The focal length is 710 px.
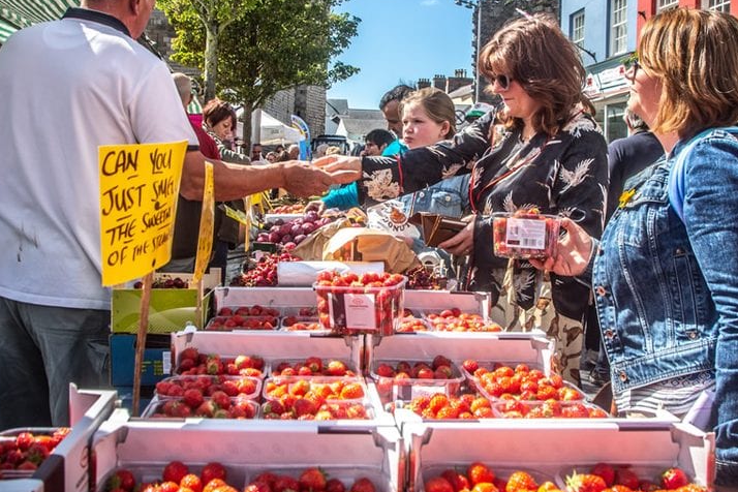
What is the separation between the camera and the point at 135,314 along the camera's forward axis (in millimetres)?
2461

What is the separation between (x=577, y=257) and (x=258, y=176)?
4.08 ft

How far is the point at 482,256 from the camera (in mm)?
2942

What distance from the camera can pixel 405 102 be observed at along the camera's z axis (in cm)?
450

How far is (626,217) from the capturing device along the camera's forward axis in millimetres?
1806

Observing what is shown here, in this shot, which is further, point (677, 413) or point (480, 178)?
point (480, 178)

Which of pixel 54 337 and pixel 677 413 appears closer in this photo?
pixel 677 413

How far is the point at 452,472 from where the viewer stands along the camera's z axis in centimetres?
169

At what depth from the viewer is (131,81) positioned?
230cm

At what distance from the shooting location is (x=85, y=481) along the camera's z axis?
155 centimetres

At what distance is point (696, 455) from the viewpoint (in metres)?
1.64

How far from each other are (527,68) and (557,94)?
6.2 inches

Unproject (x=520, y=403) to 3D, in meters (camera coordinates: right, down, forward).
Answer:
(0.47, 0.49, 2.19)

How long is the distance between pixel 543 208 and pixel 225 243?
389 cm

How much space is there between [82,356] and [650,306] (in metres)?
1.82

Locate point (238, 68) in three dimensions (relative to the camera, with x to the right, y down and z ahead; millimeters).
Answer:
(-4733, -6422, 25553)

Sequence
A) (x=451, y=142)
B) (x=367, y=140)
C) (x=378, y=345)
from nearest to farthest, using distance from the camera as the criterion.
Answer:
(x=378, y=345) < (x=451, y=142) < (x=367, y=140)

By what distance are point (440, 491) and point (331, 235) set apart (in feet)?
10.5

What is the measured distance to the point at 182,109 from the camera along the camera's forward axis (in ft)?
7.85

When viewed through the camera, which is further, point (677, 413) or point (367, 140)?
point (367, 140)

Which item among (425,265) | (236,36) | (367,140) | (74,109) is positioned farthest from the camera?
(236,36)

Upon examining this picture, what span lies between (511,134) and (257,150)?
2149cm

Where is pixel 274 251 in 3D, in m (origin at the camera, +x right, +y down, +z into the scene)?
(-0.81, 0.05, 6.06)
